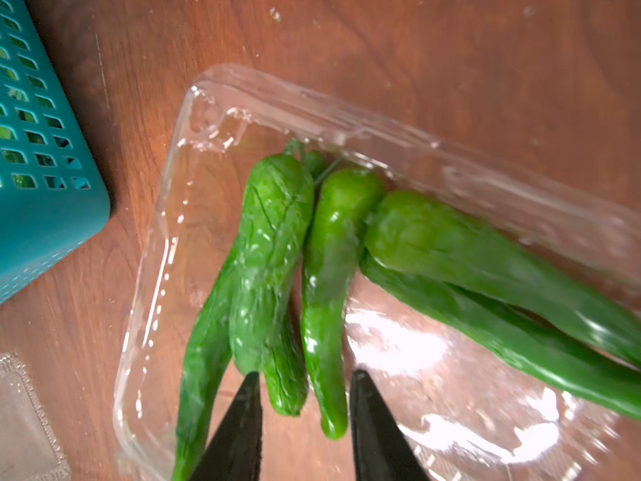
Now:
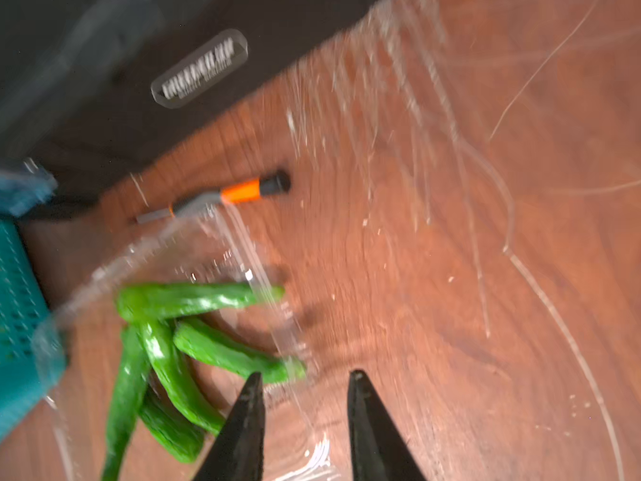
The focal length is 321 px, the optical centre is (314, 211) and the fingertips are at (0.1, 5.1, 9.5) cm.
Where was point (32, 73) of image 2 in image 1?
out of view
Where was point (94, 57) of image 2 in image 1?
out of view
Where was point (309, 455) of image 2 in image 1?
[520, 433]
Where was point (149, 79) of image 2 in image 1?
out of view
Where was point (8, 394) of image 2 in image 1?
[27, 244]
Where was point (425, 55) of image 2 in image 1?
out of view
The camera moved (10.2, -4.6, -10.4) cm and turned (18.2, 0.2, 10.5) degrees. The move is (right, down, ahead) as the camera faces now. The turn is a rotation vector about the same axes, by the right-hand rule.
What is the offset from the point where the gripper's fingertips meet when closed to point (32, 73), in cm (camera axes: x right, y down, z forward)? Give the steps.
Match in image 1: out of view, so can't triangulate
Depth by eye ≈ 13.9 cm
Right of the camera ≈ -12.3 cm
Down from the camera ≈ -5.6 cm
From the fingertips = (right, down, depth) − fingertips = (-12.3, -5.6, 13.9) − (0.1, 5.1, 9.5) = (-12.4, -10.7, 4.4) cm
Between the fingers? no
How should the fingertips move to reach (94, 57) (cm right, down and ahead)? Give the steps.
Match in image 1: out of view, so can't triangulate
Depth by eye ≈ 13.8 cm
Right of the camera ≈ -9.5 cm
Down from the camera ≈ -6.2 cm
From the fingertips = (right, down, depth) − fingertips = (-9.5, -6.2, 13.8) − (0.1, 5.1, 9.5) = (-9.6, -11.3, 4.3) cm
Between the fingers? no
